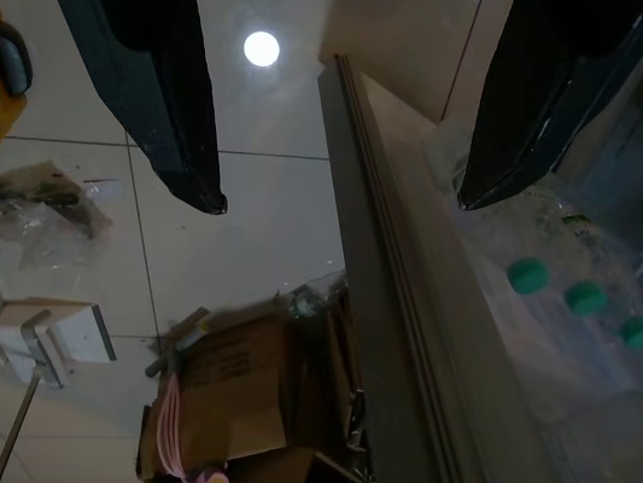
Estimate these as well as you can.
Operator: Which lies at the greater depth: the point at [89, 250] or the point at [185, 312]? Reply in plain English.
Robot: That's the point at [185, 312].
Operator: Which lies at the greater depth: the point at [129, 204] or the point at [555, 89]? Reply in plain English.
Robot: That's the point at [129, 204].
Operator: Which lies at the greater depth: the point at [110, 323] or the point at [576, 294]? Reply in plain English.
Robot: That's the point at [110, 323].
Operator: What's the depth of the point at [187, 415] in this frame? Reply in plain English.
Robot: The camera is 110.5 centimeters from the point at [187, 415].
